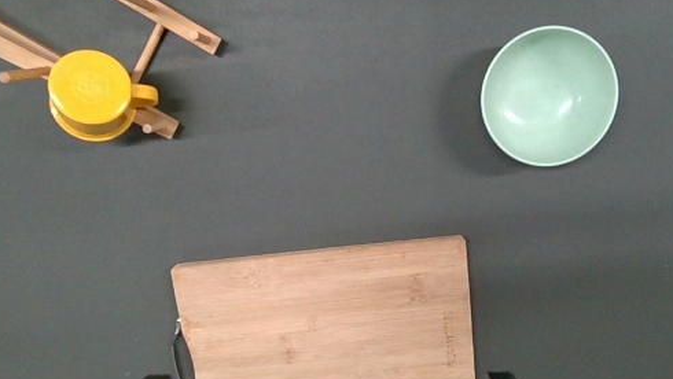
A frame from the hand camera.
1. is the green bowl thinner than 20 cm across
yes
2. What's the camera depth reading for the green bowl?
around 55.9 cm
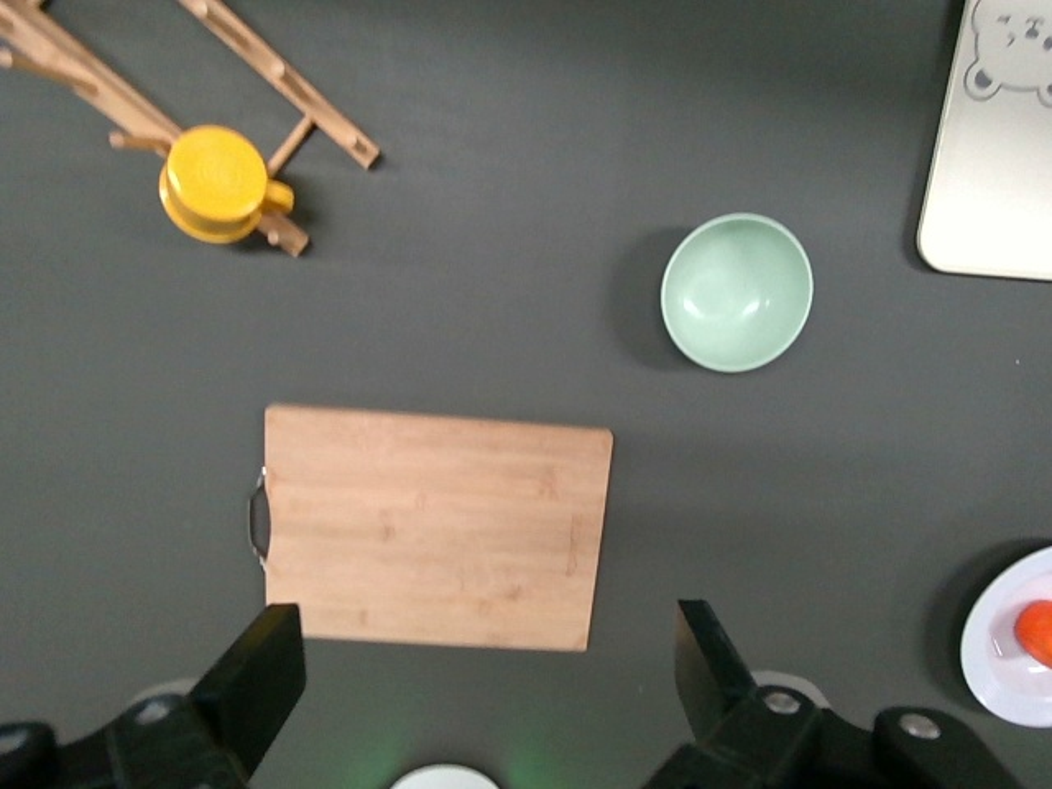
3. is the wooden cutting board thinner than 72 cm across
yes
4. What's the camera depth reading for the wooden cutting board?
around 62.8 cm
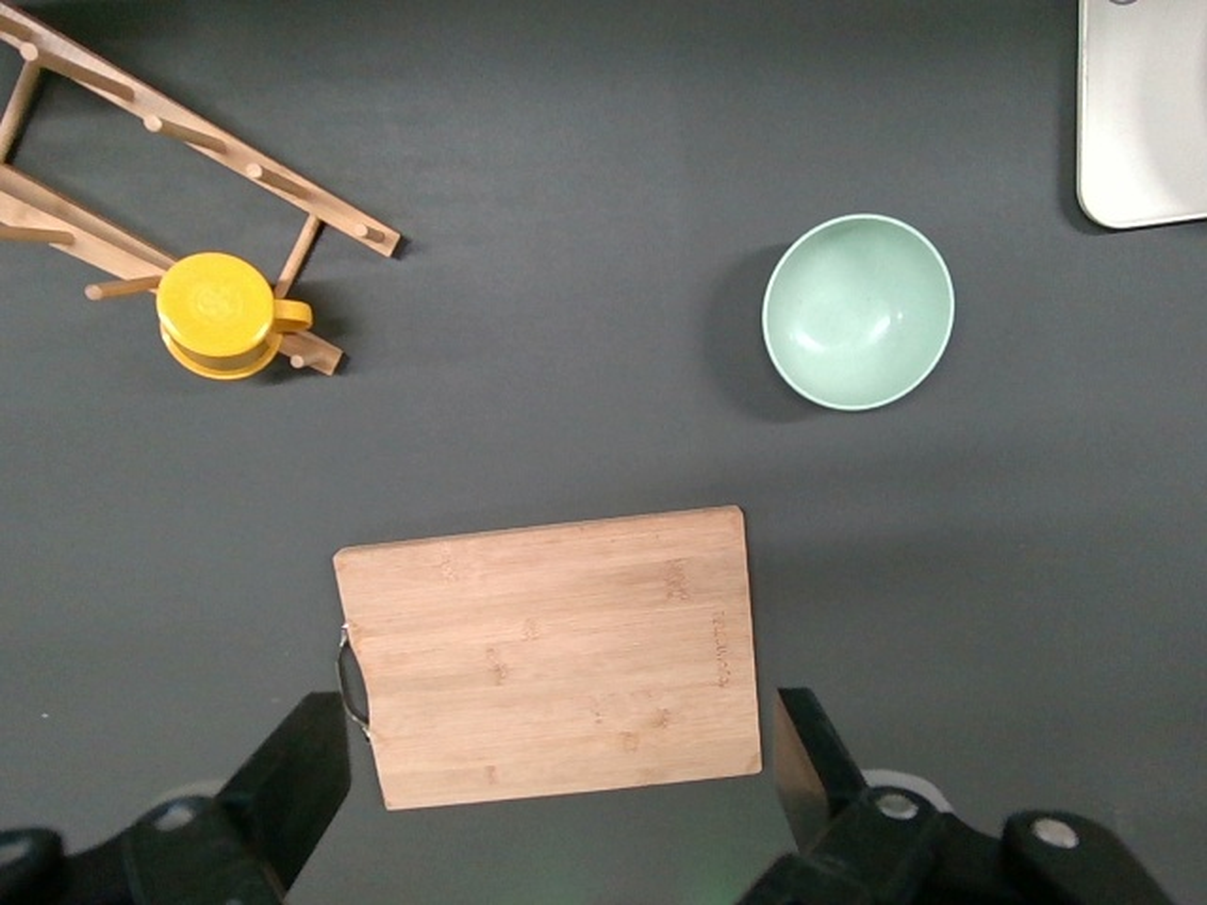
5. What's the camera depth reading for the green bowl?
around 54.8 cm
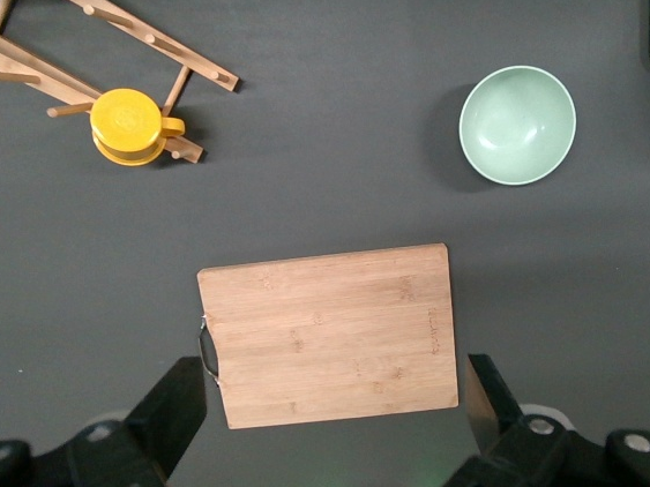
6. What's the camera depth reading for the green bowl?
around 55.0 cm
